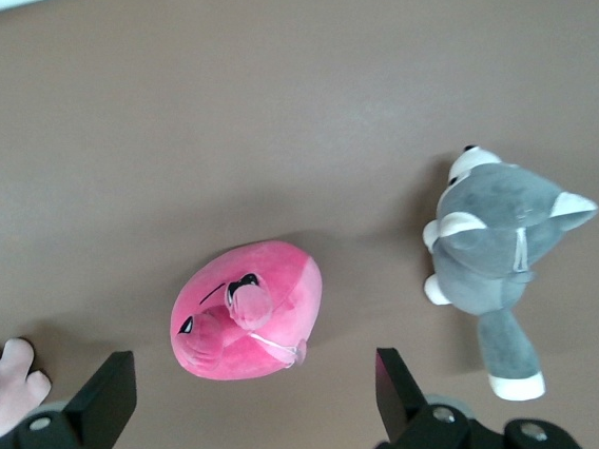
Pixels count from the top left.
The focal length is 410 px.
### Is the pink toy seen at (250, 306) sitting left or right of the fingertips? Answer in a sentence.
In the photo, the pink toy seen at (250, 306) is found to the left of the gripper.

### Along the approach axis only, how far from the fingertips to the pink toy seen at (250, 306), in centimetres? Round it. Answer in a sentence.
The forward distance from the fingertips along the gripper's pointing direction to the pink toy seen at (250, 306) is 19 cm.

